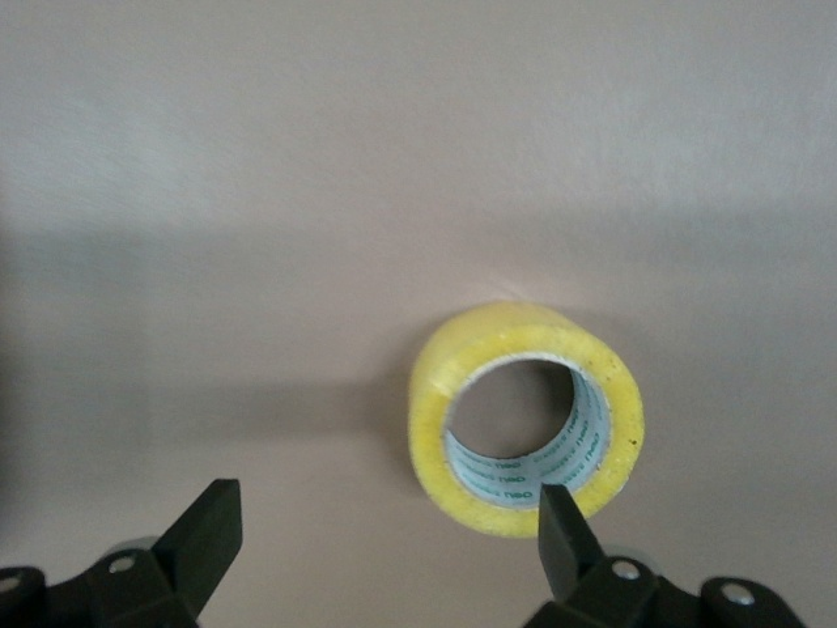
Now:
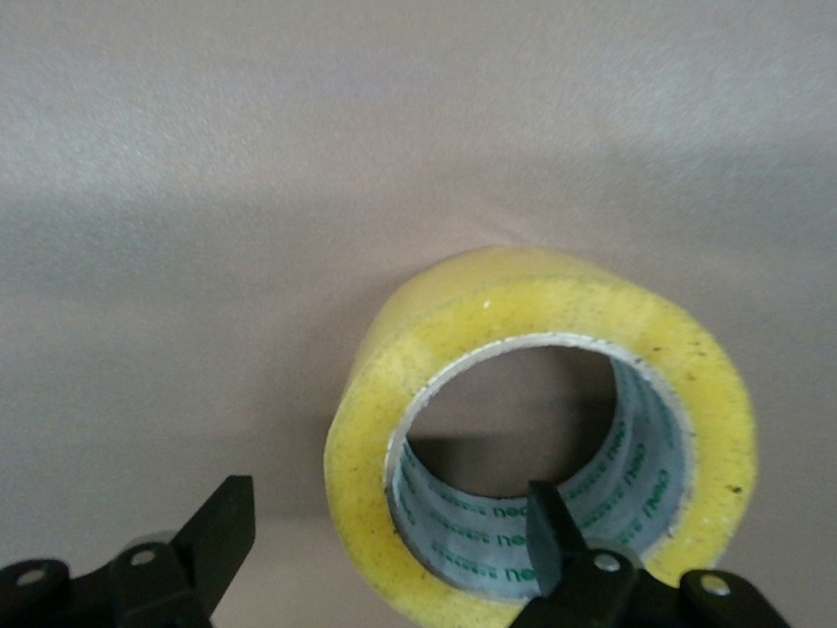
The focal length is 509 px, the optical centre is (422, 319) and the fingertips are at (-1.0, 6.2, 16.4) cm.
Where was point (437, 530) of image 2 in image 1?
[465, 469]
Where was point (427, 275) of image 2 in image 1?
[462, 317]
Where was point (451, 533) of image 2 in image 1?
[472, 472]
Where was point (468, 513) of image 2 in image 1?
[481, 464]
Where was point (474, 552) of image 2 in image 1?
[486, 483]
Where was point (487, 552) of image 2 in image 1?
[493, 484]
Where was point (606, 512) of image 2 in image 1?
[565, 462]
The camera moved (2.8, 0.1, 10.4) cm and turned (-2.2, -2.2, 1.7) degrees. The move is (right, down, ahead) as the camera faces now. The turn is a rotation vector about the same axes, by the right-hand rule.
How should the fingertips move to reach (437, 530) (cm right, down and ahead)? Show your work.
In image 1: (465, 469)
Lens distortion: small
Corrected for the turn = (465, 469) rotated by (2.2, 2.2, -1.7) degrees = (488, 447)
Parallax in y = 447 − 530 = -83 px
Pixels from centre = 447 − 319 = 128 px
Depth = (focal length × move down − pixels from centre × move ahead) / parallax = (509 × 0.1 − 128 × 10.4) / (-83) = (50.9 − 1331.2) / (-83) = -1280.3 / (-83) = 15.4 cm
Right of the camera = (x − centre x) × depth / focal length = (437 − 422) × 15.4 / 509 = 0.5 cm
Down from the camera = (y − centre y) × depth / focal length = (530 − 319) × 15.4 / 509 = 6.4 cm
Offset = (right, down, depth) − fingertips = (0.5, 6.4, 15.4) − (-1.0, 6.2, 16.4) = (1.5, 0.2, -1.0) cm
Between the fingers? yes
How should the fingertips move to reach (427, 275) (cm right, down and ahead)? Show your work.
In image 1: (462, 317)
Lens distortion: small
Corrected for the turn = (462, 317) rotated by (2.2, 2.2, -1.7) degrees = (481, 296)
Parallax in x = 481 − 427 = 54 px
Pixels from centre = 481 − 422 = 59 px
Depth = (focal length × move right − pixels from centre × move ahead) / parallax = (509 × 2.8 − 59 × 10.4) / 54 = (1425.2 − 613.6) / 54 = 811.6 / 54 = 15.0 cm
Right of the camera = (x − centre x) × depth / focal length = (427 − 422) × 15.0 / 509 = 0.1 cm
Down from the camera = (y − centre y) × depth / focal length = (275 − 319) × 15.0 / 509 = -1.3 cm
Offset = (right, down, depth) − fingertips = (0.1, -1.3, 15.0) − (-1.0, 6.2, 16.4) = (1.1, -7.5, -1.4) cm
Between the fingers? no
